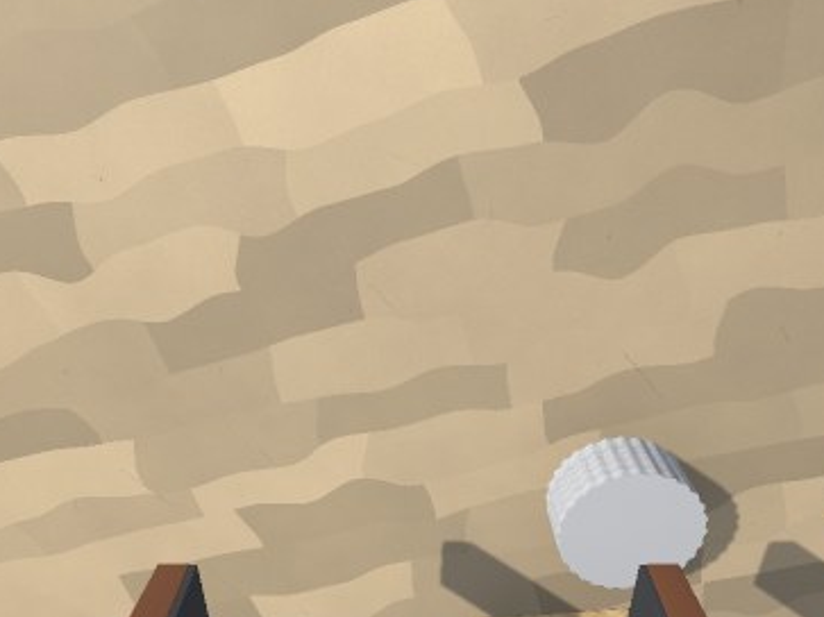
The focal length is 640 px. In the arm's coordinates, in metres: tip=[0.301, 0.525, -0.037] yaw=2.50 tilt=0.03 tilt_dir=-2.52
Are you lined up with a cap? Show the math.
Cap: pixel (623, 511)
Where the gripper would land: (417, 441)
Gap right in the picture ≈ 0.058 m
Gap up in the picture ≈ -0.012 m
Picture right, in the arm's axes = (cos(yaw), sin(yaw)) = (cos(2.50), sin(2.50)) = (-0.801, 0.598)
Picture up, in the arm's axes = (-sin(yaw), cos(yaw)) = (-0.598, -0.801)
Move = gap right · picture right + gap up · picture up = 0.058 · (-0.801, 0.598) + (-0.012) · (-0.598, -0.801) = (-0.039, 0.044) m
Target = tip + move = (0.301, 0.525) + (-0.039, 0.044) = (0.262, 0.569) m
Distance to move = √((-0.039)² + 0.044²) = 0.059 m
Lined up (within 0.02 m)? 0.059 ≥ 0.02, so no
